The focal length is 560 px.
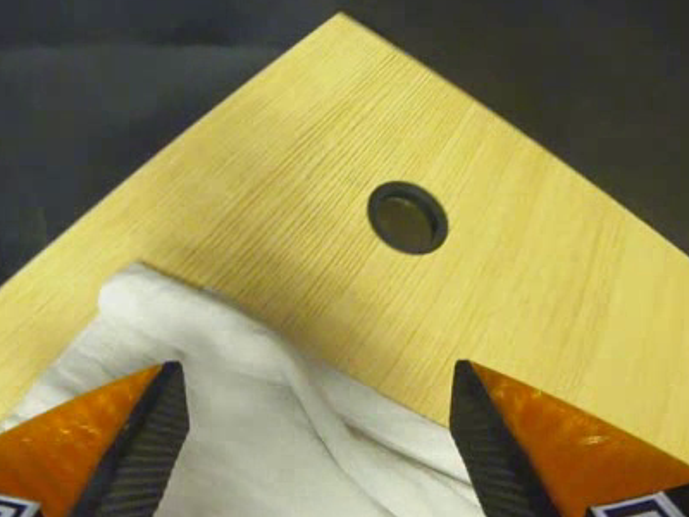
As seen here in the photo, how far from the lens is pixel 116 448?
0.346 feet

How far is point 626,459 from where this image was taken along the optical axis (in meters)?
0.100

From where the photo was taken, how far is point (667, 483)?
8.9 cm

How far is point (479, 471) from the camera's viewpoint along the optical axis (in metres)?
0.126

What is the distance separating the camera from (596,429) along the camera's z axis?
0.373ft

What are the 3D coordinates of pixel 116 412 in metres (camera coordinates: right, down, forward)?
(-0.054, 0.044, 0.121)

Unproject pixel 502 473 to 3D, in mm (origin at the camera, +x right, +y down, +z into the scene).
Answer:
(34, 54, 109)

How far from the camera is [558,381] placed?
11.11 inches

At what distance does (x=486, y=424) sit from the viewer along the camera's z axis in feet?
0.406

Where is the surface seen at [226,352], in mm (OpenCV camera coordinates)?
(-50, 47, 232)

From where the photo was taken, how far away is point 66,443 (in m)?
0.104

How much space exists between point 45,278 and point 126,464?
177mm

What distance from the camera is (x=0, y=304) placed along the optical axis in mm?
231
